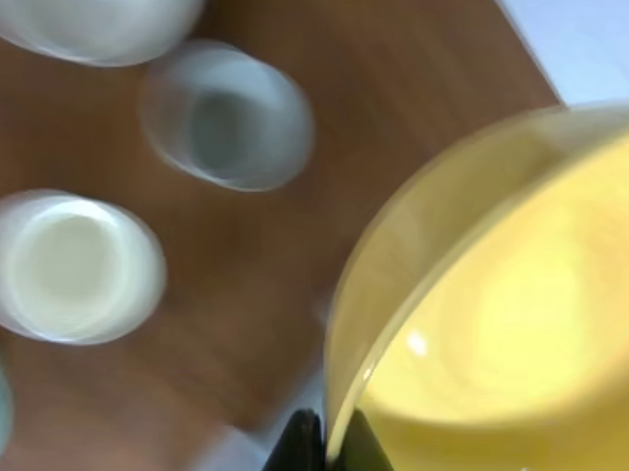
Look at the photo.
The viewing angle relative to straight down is 22 degrees.
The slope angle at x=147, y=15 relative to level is 1 degree.
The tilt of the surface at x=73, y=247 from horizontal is 1 degree.
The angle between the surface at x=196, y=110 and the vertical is 89 degrees.
